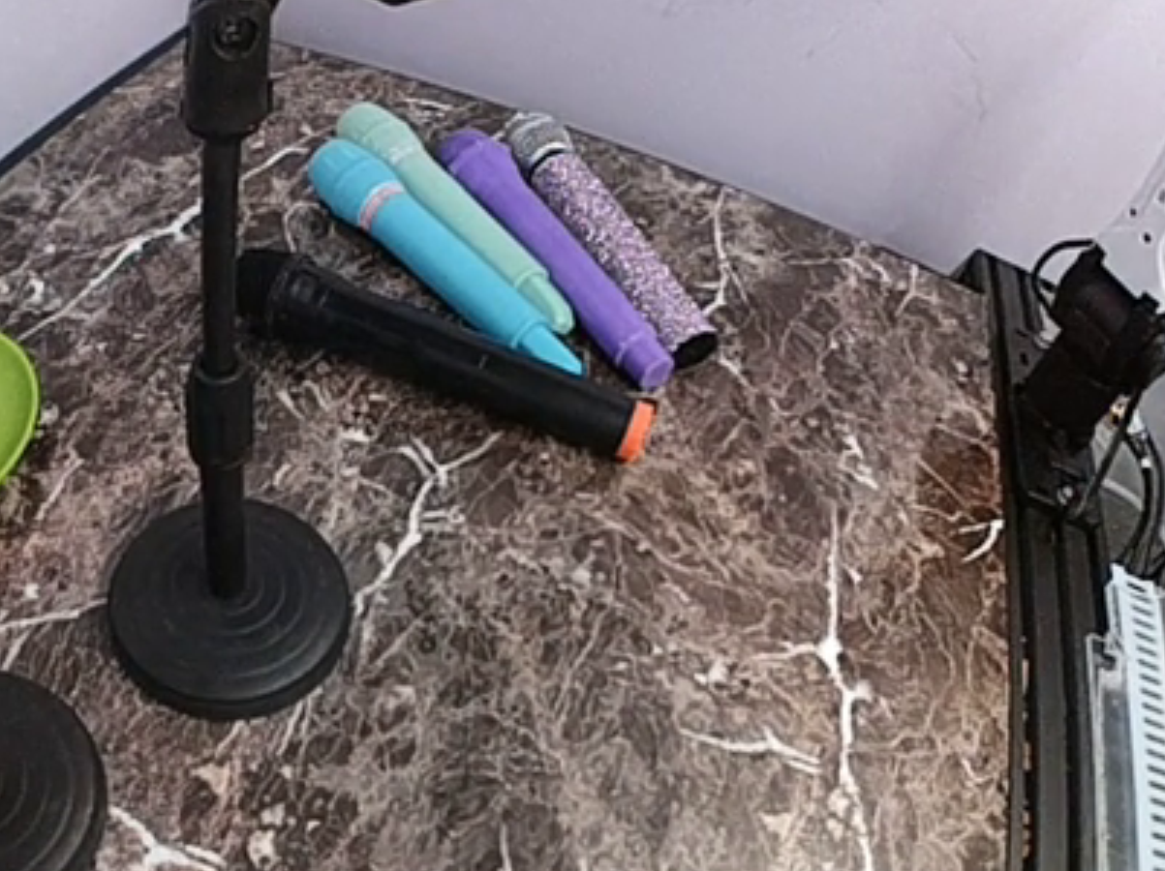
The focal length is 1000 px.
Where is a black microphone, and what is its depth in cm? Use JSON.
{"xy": [443, 355], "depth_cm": 51.8}
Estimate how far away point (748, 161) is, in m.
0.815
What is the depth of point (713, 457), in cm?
55.9
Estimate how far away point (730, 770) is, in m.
0.440
